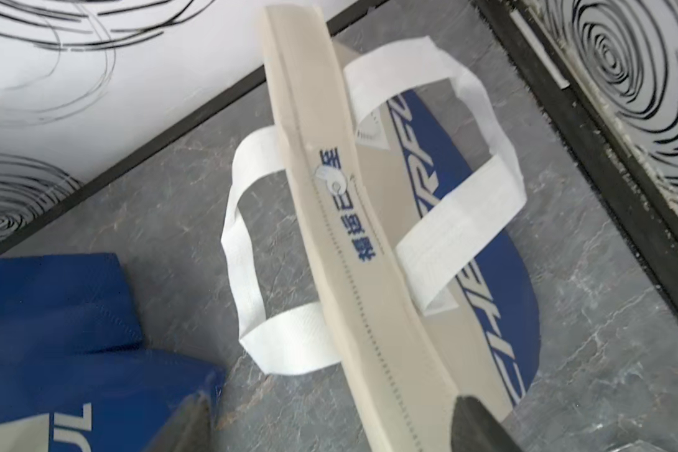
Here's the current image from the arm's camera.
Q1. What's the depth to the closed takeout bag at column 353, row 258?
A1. 165 mm

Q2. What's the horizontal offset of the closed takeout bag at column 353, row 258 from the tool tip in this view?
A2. right by 8 mm

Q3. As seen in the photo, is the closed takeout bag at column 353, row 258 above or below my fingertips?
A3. above

